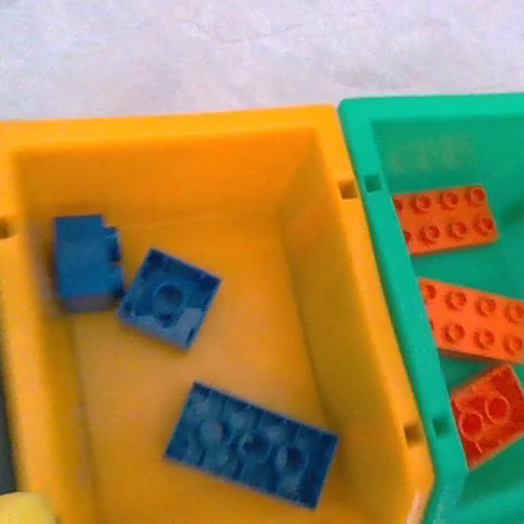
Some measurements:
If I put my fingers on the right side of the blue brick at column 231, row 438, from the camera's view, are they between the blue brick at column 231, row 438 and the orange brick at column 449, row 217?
Yes
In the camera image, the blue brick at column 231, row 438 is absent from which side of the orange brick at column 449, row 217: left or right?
Right
